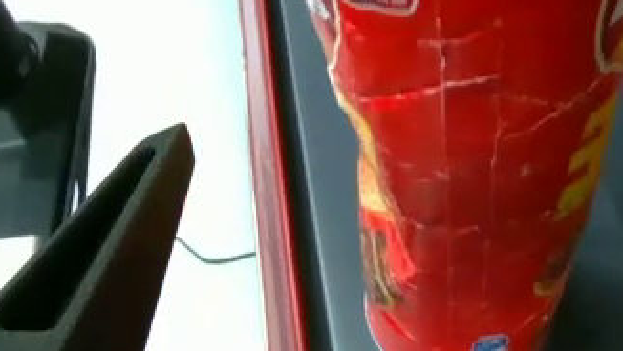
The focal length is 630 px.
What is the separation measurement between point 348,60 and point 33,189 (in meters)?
0.412

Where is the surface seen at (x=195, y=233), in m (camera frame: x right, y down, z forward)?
(-0.236, 0.121, 1.343)

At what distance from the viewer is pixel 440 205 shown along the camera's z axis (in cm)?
11.3

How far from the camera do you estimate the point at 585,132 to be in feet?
0.333

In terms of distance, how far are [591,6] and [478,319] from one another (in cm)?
9.2

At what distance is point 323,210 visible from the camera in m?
0.254

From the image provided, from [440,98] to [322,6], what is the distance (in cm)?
2.2

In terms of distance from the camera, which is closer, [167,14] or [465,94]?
[465,94]

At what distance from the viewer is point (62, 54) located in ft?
1.739

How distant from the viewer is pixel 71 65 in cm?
52.6

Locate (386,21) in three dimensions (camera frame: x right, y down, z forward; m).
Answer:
(0.010, -0.021, 0.084)

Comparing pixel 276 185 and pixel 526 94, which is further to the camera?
pixel 276 185

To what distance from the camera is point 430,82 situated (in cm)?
8.9

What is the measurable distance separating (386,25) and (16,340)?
6.2 centimetres

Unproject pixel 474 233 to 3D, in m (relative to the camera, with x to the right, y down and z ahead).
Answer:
(0.032, 0.011, 0.119)

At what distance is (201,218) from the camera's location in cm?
135.8

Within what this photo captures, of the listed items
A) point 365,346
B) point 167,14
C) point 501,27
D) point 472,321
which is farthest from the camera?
point 167,14

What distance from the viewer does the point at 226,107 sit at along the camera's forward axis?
150.8 cm

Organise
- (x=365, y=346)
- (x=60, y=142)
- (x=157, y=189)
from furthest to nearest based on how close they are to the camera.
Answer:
1. (x=60, y=142)
2. (x=365, y=346)
3. (x=157, y=189)

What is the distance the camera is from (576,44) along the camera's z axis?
84mm

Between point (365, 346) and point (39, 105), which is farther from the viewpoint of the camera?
point (39, 105)
